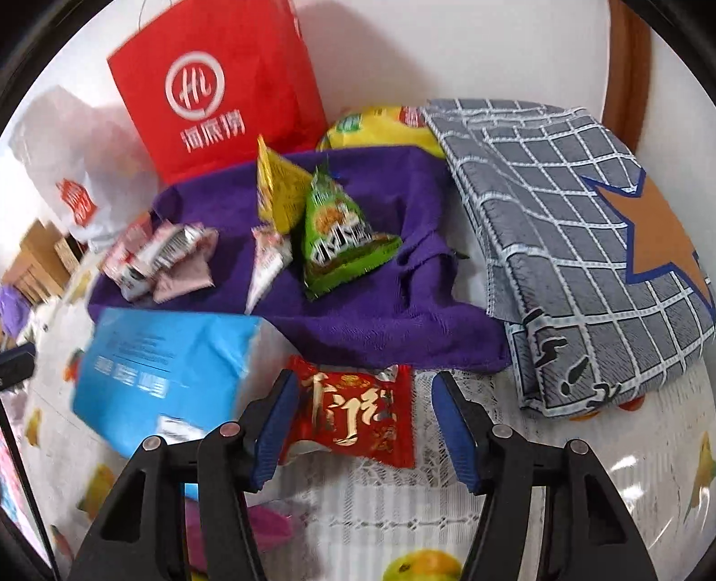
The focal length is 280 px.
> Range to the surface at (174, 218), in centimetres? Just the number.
30
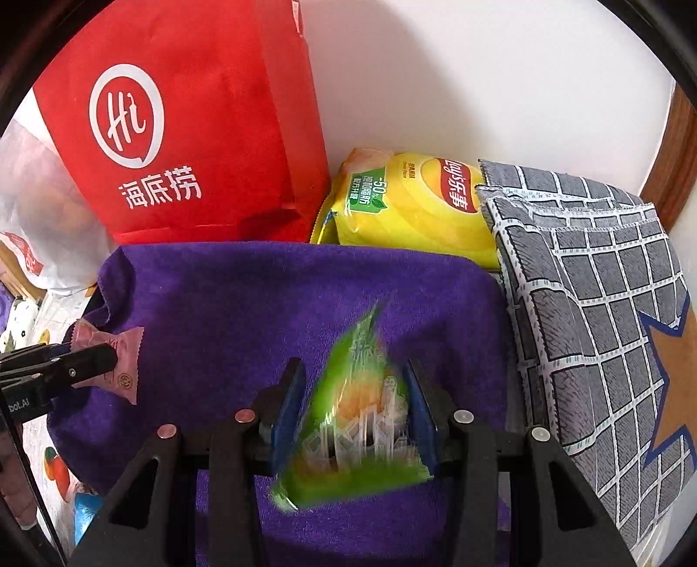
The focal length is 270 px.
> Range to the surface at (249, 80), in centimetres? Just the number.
9
